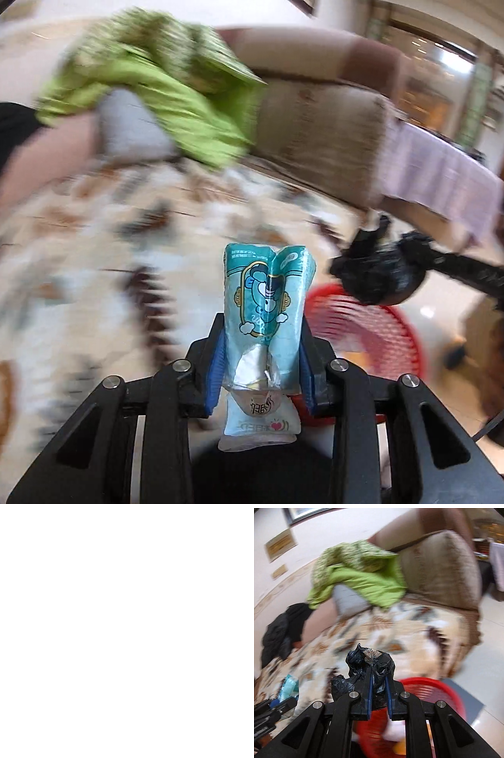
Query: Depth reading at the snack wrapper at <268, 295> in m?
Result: approximately 0.106 meters
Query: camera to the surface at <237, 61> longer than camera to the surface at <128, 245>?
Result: yes
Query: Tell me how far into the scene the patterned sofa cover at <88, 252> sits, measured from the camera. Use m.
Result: approximately 0.309 meters
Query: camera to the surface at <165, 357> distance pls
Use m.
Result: approximately 0.213 meters
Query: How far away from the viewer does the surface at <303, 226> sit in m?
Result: approximately 0.457 meters
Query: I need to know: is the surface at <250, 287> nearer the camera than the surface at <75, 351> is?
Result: yes
